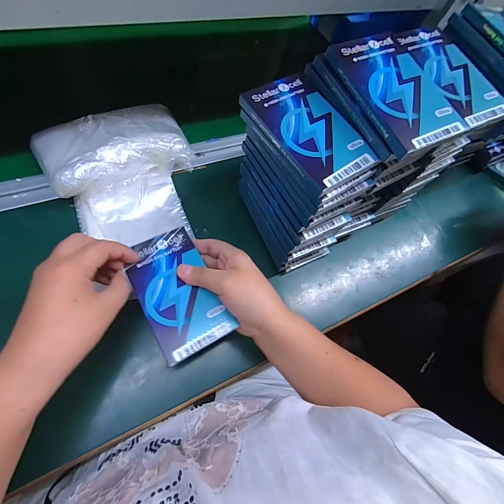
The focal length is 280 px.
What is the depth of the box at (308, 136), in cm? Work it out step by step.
Edges: (269, 83), (346, 180)
True span ≈ 12.2 cm
Apparent span = √((346 - 269)² + (180 - 83)²) = 124 px
Depth = focal length · true span / apparent span = 280 · 12.2 / 124 = 27.5 cm
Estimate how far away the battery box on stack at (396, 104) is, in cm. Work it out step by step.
Edges: (360, 38), (432, 145)
True span ≈ 12.4 cm
Apparent span = √((432 - 360)² + (145 - 38)²) = 129 px
Depth = focal length · true span / apparent span = 280 · 12.4 / 129 = 26.9 cm
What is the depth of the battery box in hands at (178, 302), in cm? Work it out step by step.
Edges: (144, 241), (204, 347)
True span ≈ 12.8 cm
Apparent span = √((204 - 144)² + (347 - 241)²) = 122 px
Depth = focal length · true span / apparent span = 280 · 12.8 / 122 = 29.4 cm
